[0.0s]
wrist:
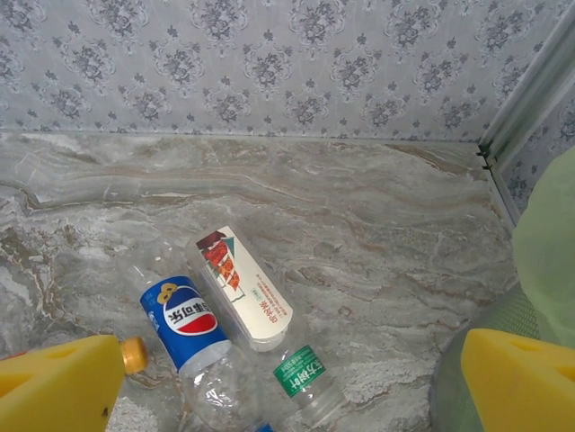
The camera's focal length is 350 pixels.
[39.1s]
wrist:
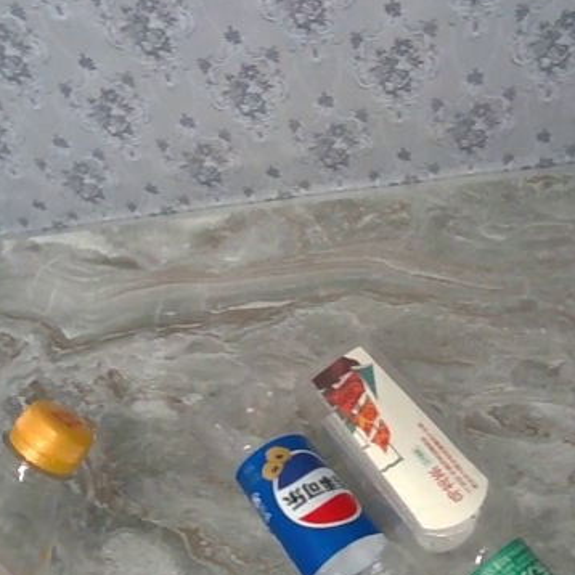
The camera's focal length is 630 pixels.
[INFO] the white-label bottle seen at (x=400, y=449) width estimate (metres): 0.047
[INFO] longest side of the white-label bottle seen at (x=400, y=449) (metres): 0.122
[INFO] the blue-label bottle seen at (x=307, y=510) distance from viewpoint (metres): 0.339
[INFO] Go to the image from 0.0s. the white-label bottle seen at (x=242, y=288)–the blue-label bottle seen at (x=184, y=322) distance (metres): 0.058
